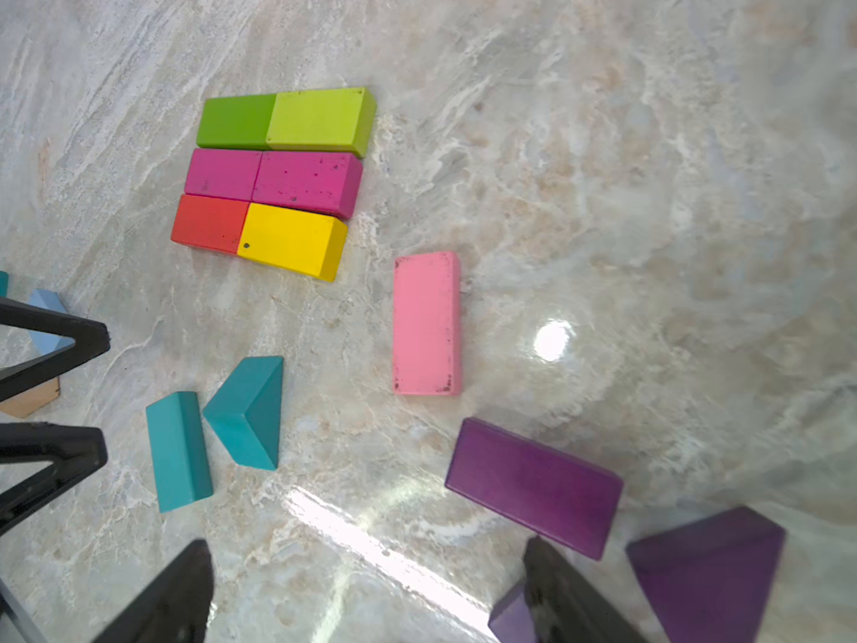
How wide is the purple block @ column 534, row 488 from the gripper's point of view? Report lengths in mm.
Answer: Around 30 millimetres across.
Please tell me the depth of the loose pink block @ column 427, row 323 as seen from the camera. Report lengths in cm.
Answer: Depth: 18.0 centimetres.
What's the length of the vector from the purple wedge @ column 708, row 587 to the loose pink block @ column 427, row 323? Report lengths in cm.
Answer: Best guess: 12.1 centimetres.
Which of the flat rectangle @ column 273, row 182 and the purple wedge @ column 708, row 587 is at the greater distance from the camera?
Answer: The flat rectangle is deeper.
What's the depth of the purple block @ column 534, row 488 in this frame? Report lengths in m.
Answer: About 0.154 metres from the camera.
